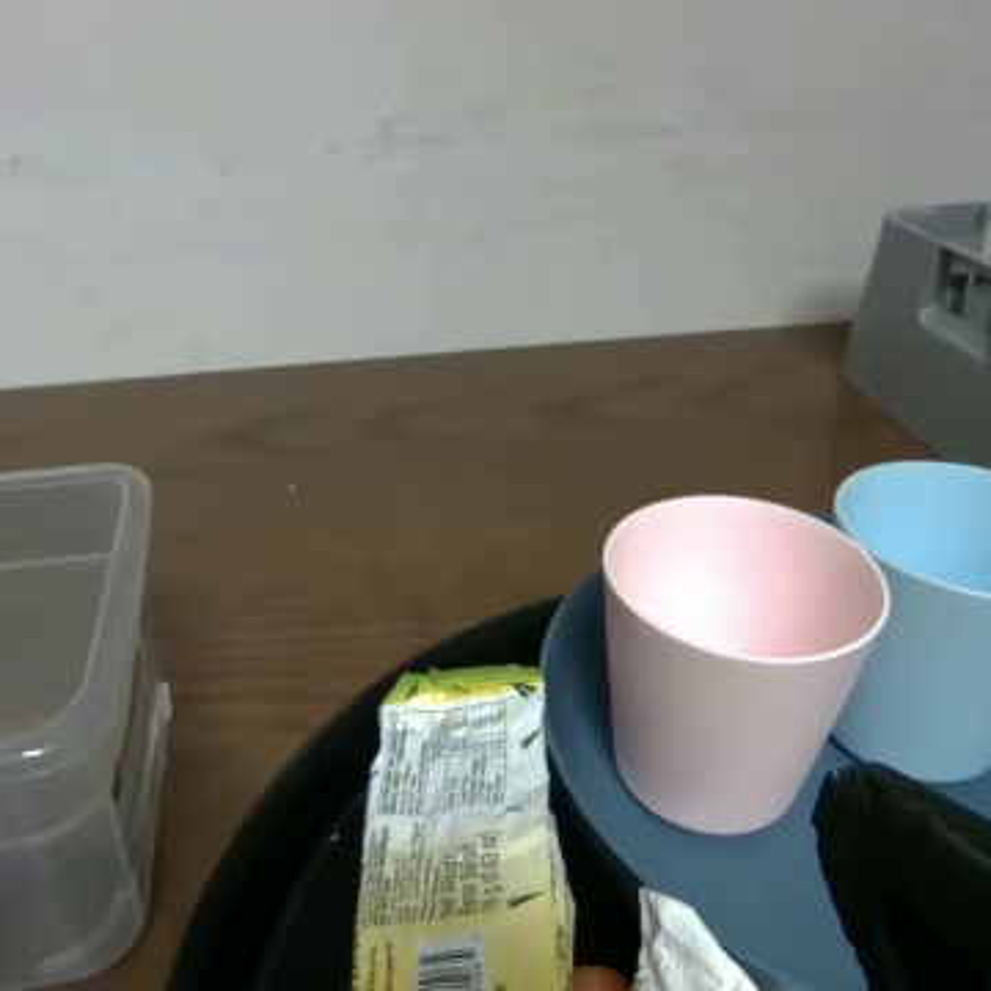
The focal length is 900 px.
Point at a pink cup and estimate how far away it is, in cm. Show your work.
Pixel: (747, 601)
Edges: (638, 798), (783, 507)
Size in the image = √((783 - 638)² + (798 - 507)²) = 325 px
Physical size ≈ 10.0 cm
Depth = focal length · physical size / size in the image = 900 · 10.0 / 325 = 27.7 cm
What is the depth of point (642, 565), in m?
0.277
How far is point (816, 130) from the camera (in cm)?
56.8
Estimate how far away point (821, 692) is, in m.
0.228
